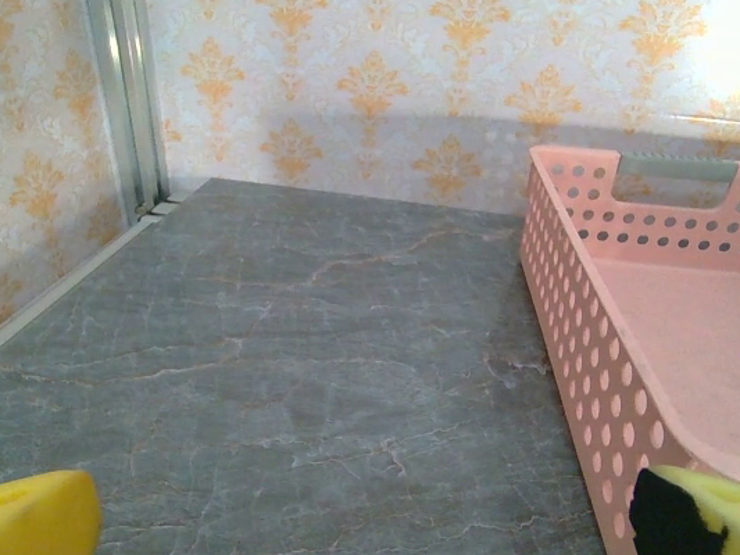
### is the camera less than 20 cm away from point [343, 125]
No

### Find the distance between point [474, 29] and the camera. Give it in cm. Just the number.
43.4

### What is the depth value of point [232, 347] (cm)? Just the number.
30.7

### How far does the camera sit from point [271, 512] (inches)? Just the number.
8.6

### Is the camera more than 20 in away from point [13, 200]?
No

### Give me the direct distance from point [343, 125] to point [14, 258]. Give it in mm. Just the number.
285

